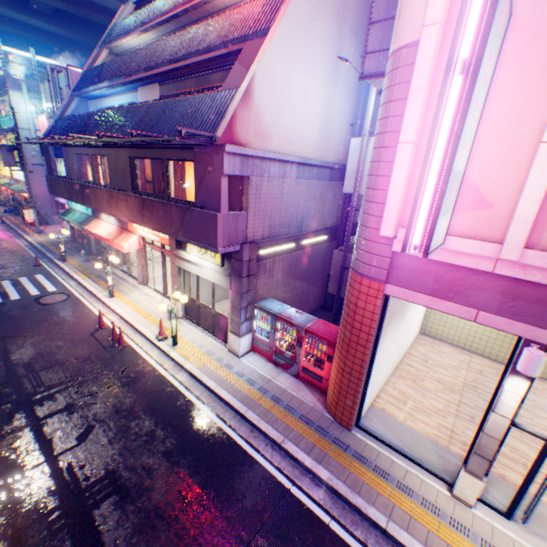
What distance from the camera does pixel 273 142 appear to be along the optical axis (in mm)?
8852

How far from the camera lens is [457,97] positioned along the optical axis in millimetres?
3420

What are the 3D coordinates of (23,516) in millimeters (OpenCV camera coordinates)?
(-5024, 4886, 5496)

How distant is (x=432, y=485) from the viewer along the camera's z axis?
647cm

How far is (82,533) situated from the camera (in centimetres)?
532

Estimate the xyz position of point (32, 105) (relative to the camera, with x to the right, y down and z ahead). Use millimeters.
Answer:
(-21946, -15265, 24859)

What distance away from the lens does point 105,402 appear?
8.23m

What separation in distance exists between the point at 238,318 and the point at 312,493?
545 centimetres

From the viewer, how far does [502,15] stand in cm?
348

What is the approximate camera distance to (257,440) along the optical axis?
744 cm

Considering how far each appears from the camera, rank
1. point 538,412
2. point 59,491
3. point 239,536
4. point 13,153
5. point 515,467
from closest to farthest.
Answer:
point 239,536 → point 59,491 → point 515,467 → point 538,412 → point 13,153

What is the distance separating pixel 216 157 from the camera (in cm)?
772

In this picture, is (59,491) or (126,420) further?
(126,420)

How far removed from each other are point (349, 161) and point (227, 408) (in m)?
10.2

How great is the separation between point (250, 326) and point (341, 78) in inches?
407

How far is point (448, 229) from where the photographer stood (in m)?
5.20

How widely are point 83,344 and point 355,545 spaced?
10.9m

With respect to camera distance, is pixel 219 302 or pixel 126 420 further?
pixel 219 302

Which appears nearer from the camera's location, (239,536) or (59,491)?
(239,536)

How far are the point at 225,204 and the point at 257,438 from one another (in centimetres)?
667

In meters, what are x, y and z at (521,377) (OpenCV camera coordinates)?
(4.56, 1.91, 5.02)

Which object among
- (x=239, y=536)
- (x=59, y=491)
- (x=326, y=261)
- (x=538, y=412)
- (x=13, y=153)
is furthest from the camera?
(x=13, y=153)

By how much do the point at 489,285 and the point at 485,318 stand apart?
63 cm
